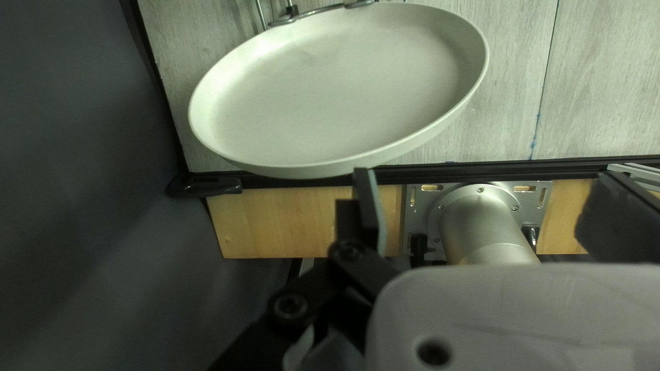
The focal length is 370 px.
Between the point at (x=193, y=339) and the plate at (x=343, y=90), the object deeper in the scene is the point at (x=193, y=339).
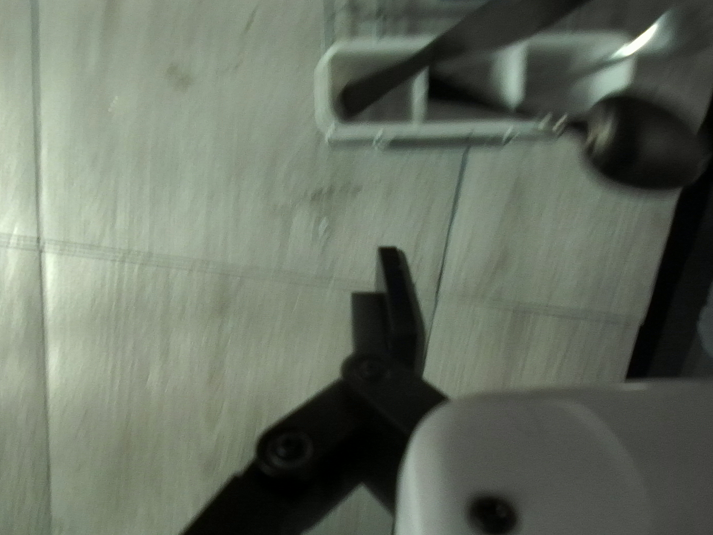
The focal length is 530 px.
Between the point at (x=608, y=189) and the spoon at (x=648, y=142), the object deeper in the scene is the point at (x=608, y=189).
